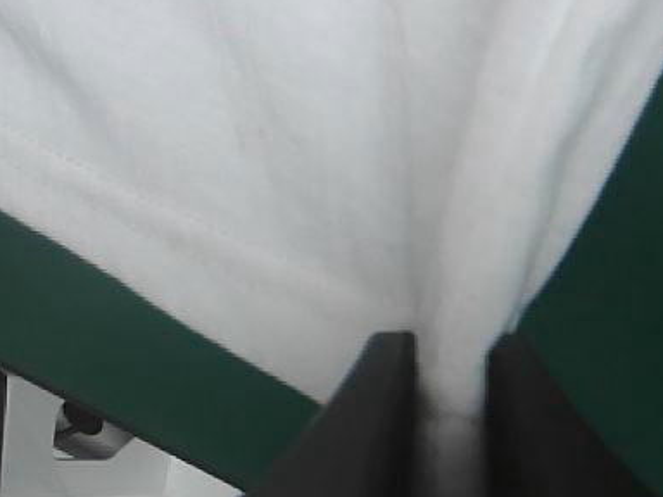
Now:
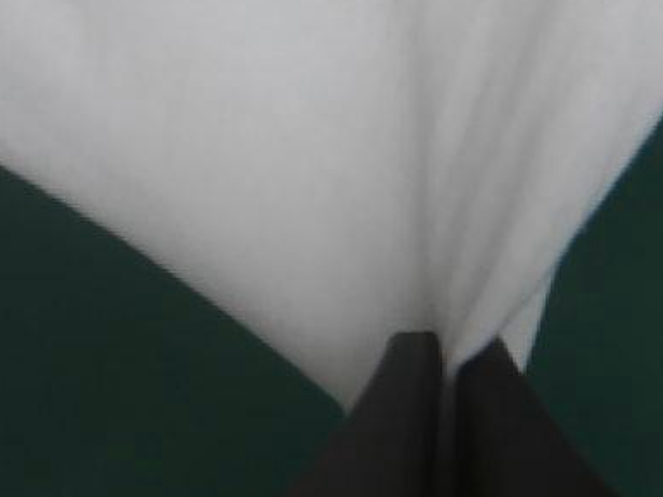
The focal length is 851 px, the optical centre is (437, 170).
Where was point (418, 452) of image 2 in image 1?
on the gripper
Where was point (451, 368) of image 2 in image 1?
on the gripper
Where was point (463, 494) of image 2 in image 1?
on the gripper
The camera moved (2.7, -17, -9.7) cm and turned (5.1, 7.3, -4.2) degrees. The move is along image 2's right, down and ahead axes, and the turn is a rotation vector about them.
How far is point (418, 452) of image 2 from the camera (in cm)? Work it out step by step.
In image 1: it moves with the camera, so can't triangulate
Depth ≈ 8.7 cm
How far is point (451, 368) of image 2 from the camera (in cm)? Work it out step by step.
In image 1: it moves with the camera, so can't triangulate
Depth ≈ 10.7 cm
